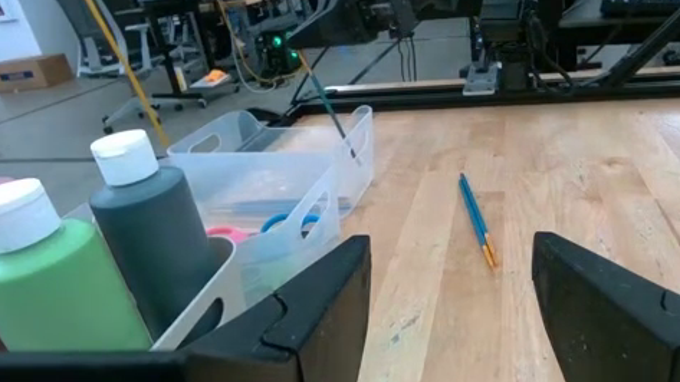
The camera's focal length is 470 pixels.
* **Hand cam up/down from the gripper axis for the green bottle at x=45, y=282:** down
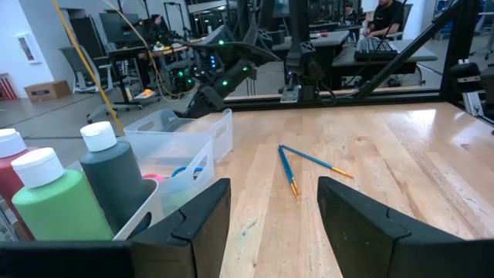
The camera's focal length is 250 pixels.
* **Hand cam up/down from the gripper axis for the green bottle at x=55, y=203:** down
